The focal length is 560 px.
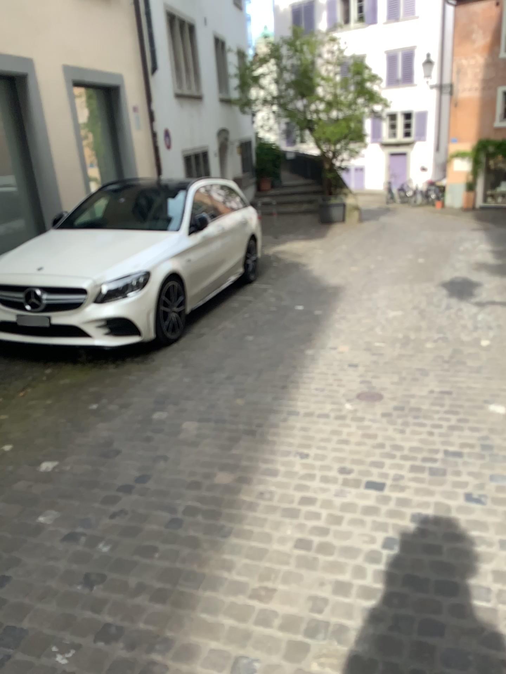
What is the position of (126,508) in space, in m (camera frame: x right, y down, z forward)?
(-0.59, 0.85, 2.64)

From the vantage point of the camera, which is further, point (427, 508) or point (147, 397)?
point (147, 397)

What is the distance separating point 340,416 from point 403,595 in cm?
152

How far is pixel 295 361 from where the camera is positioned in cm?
449

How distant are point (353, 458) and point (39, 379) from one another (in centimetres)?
275

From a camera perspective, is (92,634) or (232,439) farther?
(232,439)

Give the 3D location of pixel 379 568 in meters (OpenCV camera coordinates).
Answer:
(0.49, 0.92, 2.14)

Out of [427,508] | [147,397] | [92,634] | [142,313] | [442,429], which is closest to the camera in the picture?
[92,634]

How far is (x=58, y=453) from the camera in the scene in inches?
127

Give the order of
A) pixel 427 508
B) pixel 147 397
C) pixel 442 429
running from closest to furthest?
pixel 427 508 < pixel 442 429 < pixel 147 397

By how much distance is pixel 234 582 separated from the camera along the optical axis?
212 centimetres

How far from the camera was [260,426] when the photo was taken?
3395 millimetres

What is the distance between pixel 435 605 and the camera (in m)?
1.94

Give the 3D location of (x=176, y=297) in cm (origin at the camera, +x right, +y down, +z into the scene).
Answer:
(-67, -29, 498)

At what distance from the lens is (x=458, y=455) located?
9.54 feet

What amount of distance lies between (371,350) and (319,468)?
1964 mm

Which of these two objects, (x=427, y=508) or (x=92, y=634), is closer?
(x=92, y=634)

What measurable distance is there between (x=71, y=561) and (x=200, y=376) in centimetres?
211

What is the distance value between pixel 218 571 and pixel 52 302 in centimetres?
303

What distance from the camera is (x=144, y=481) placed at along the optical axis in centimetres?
286

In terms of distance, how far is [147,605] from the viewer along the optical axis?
6.68 feet

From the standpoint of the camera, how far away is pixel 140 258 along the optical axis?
493cm

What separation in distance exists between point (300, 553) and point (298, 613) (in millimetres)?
321
